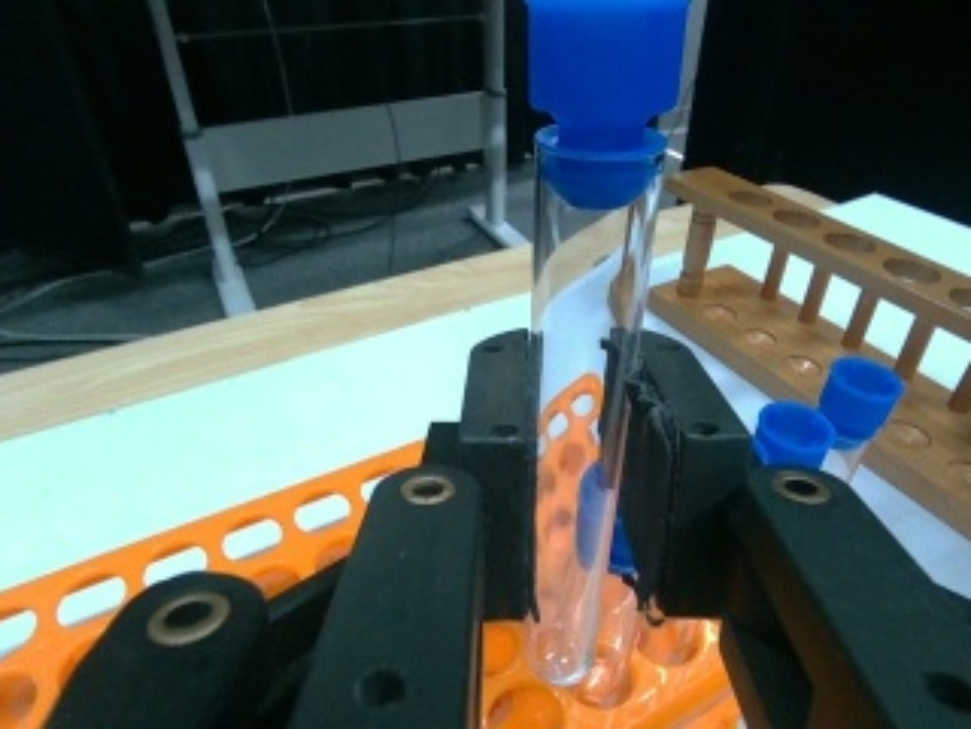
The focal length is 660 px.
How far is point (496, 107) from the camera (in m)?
1.732
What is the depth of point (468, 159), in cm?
232.6
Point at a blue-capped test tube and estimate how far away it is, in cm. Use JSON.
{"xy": [605, 41], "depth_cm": 5.4}
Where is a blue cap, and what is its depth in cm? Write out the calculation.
Position in the image: (863, 387)
Edge pixels: (827, 380), (887, 416)
Apparent span = sqrt((887 - 827)^2 + (416 - 380)^2) = 70 px
True span ≈ 1.5 cm
Distance = focal length * true span / apparent span = 660 * 1.5 / 70 = 14.1 cm
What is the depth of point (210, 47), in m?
1.694
